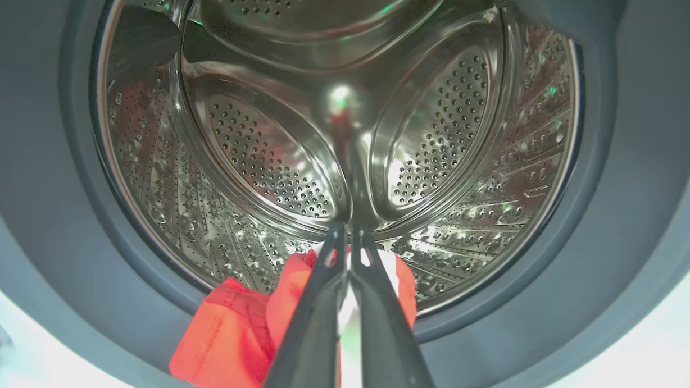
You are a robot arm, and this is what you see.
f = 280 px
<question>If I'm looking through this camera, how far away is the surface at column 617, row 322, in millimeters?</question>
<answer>123 mm</answer>
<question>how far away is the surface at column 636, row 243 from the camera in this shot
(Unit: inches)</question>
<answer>4.5 in</answer>
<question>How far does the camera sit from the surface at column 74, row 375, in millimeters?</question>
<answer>155 mm</answer>
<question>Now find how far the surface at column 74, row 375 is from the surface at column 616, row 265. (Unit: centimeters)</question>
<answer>30.0 cm</answer>
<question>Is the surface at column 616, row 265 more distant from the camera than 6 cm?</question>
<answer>Yes</answer>
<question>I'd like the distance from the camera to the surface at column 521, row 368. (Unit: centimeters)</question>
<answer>16.0 cm</answer>
